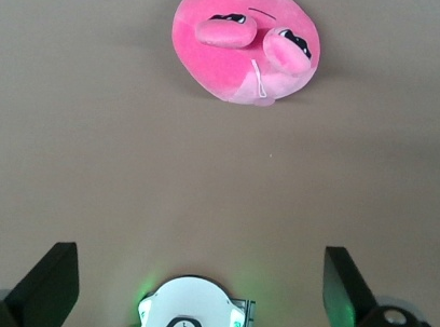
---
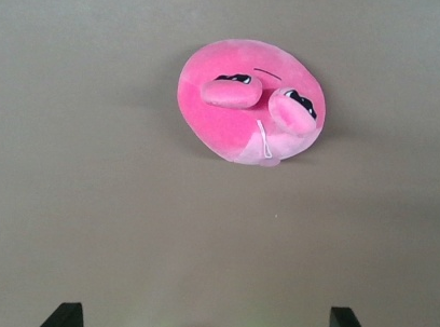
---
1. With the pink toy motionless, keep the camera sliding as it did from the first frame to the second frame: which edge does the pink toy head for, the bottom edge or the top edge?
The bottom edge.
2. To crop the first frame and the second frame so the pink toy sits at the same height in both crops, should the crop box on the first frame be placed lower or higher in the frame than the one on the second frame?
Higher.
